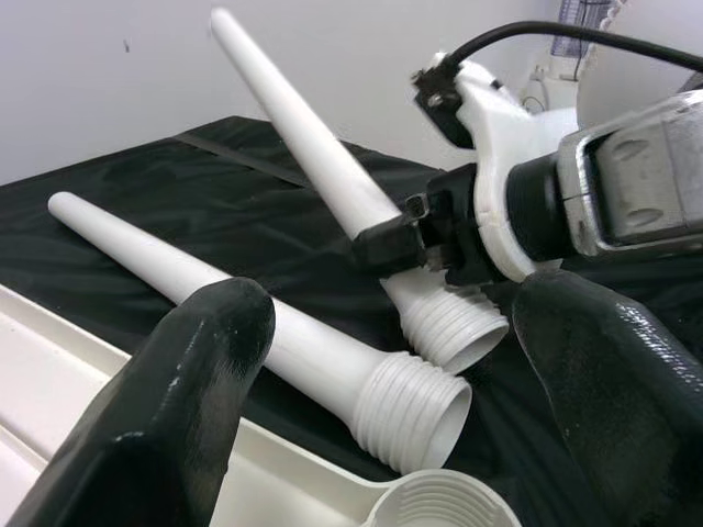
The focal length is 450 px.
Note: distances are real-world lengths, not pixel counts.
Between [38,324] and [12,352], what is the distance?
0.72 inches

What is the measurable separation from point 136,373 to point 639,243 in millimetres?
153

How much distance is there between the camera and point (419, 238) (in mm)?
204

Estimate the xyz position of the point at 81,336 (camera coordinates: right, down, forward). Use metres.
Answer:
(-0.146, 0.040, 0.236)

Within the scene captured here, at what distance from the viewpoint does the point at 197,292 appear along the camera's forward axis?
0.279 ft

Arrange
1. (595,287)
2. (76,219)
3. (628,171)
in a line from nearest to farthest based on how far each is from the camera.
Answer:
(595,287)
(628,171)
(76,219)

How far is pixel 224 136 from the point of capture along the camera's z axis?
1.774ft

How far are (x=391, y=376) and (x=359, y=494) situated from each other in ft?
0.167

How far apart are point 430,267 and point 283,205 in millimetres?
216

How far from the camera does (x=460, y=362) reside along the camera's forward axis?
8.40 inches

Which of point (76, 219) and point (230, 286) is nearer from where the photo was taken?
point (230, 286)

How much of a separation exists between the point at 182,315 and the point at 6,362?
0.746ft

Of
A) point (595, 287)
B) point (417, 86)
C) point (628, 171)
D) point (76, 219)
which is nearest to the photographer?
point (595, 287)

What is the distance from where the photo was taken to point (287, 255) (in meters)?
0.335

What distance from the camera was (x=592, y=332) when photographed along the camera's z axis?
0.236ft

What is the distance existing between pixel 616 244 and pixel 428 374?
0.300 ft

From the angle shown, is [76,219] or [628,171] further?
[76,219]

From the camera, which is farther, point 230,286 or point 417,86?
point 417,86

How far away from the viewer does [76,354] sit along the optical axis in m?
0.233

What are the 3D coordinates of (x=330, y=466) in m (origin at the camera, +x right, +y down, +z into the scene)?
(-0.010, 0.078, 0.171)

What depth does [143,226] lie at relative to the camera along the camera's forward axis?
365 mm

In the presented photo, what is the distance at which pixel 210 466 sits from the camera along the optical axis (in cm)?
6.7

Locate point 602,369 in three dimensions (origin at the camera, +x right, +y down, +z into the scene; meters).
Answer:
(0.038, 0.017, 0.070)
